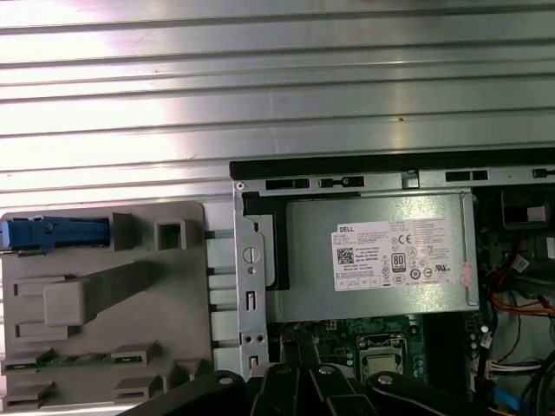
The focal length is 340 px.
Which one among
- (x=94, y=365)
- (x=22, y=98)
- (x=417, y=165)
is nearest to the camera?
(x=417, y=165)

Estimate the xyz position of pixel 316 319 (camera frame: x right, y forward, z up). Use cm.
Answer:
(2.5, 21.7, -6.8)

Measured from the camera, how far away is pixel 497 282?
1.044 ft

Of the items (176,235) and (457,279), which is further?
(176,235)

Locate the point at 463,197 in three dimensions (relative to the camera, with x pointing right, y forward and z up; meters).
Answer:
(0.120, 0.220, 0.010)

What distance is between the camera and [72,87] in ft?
1.244

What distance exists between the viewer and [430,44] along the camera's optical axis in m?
0.388

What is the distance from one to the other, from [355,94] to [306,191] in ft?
0.729

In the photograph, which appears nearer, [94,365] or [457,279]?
[457,279]

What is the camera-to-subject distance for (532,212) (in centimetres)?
22.6

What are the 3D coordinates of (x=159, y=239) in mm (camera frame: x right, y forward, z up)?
(-114, 332, -27)

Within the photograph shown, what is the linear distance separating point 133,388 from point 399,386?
0.325 m

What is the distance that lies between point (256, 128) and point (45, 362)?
326mm

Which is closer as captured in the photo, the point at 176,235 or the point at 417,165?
the point at 417,165

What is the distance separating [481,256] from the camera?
352 mm

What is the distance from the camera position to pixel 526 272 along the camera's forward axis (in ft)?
1.181

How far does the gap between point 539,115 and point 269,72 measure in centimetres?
31.1

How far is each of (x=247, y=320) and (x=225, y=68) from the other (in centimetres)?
29.2

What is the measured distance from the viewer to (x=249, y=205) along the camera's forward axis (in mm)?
207

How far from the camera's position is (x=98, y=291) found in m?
0.253

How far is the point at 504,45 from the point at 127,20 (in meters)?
0.430

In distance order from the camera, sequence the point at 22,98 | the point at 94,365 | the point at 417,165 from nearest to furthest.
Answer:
the point at 417,165, the point at 94,365, the point at 22,98

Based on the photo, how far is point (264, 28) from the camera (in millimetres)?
385
